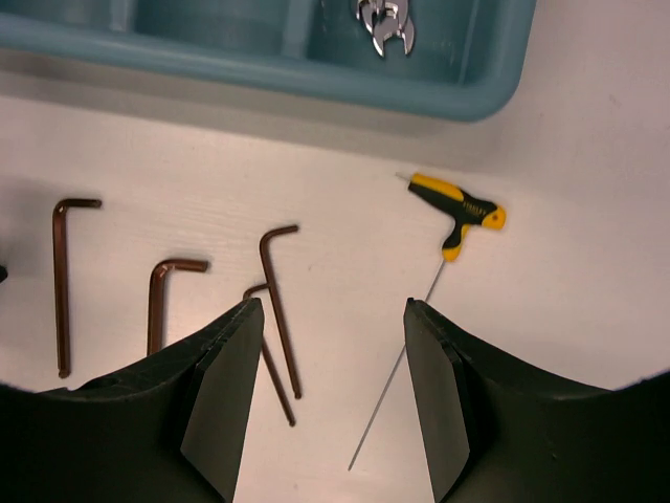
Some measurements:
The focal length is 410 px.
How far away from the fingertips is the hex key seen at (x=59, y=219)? Around 30.1 centimeters.
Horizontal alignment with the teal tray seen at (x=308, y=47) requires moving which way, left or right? Left.
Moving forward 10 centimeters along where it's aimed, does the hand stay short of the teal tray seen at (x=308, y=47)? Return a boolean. True
